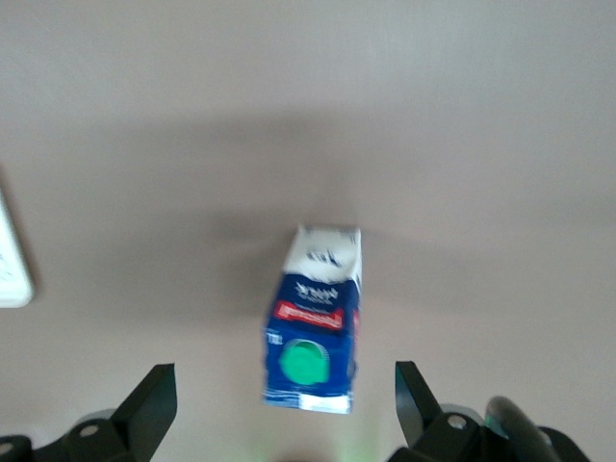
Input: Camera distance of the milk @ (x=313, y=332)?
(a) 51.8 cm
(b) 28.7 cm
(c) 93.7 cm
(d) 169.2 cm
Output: b
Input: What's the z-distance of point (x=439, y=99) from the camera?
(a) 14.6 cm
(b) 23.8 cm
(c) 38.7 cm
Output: c
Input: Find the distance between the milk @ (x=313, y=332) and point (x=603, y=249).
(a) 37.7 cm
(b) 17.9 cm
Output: a
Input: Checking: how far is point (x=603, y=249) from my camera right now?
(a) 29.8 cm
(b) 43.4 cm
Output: b
